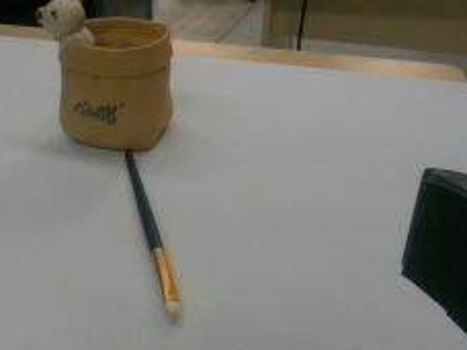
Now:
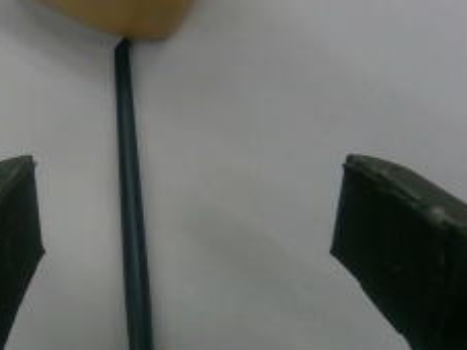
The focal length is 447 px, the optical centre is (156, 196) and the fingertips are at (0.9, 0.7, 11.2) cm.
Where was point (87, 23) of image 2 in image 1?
[108, 146]
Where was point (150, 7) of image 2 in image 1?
[143, 124]
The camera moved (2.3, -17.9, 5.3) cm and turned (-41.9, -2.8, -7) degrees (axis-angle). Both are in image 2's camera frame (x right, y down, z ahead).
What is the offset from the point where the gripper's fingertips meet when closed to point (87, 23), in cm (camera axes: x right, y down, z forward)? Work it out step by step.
Match in image 1: (108, 146)
Lens distortion: small
Without the rotation = (108, 146) rotated by (41.9, 2.8, 7) degrees = (150, -311)
Parallax in y = -311 - 23 = -334 px
Pixels from centre = -311 - 196 = -507 px
Depth = (focal length * move down - pixels from centre * move ahead) / parallax = (447 * (-17.9) - (-507) * 5.3) / (-334) = (-8001.3 - (-2687.1)) / (-334) = -5314.2 / (-334) = 15.9 cm
Right of the camera = (x - centre x) * depth / focal length = (87 - 156) * 15.9 / 447 = -2.5 cm
Down from the camera = (y - centre y) * depth / focal length = (23 - 196) * 15.9 / 447 = -6.2 cm
From the fingertips = (right, down, depth) - fingertips = (-2.5, -6.2, 15.9) - (0.9, 0.7, 11.2) = (-3.4, -6.9, 4.7) cm
If I closed now, would that point be between the fingertips? no
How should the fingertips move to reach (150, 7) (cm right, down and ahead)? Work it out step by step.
Match in image 1: (143, 124)
Lens distortion: small
Without the rotation = (143, 124) rotated by (41.9, 2.8, 7) degrees = (208, -356)
Parallax in y = -356 - 7 = -363 px
Pixels from centre = -356 - 196 = -552 px
Depth = (focal length * move down - pixels from centre * move ahead) / parallax = (447 * (-17.9) - (-552) * 5.3) / (-363) = (-8001.3 - (-2925.6)) / (-363) = -5075.7 / (-363) = 14.0 cm
Right of the camera = (x - centre x) * depth / focal length = (150 - 156) * 14.0 / 447 = -0.2 cm
Down from the camera = (y - centre y) * depth / focal length = (7 - 196) * 14.0 / 447 = -5.9 cm
From the fingertips = (right, down, depth) - fingertips = (-0.2, -5.9, 14.0) - (0.9, 0.7, 11.2) = (-1.1, -6.6, 2.8) cm
If I closed now, would that point be between the fingertips? no
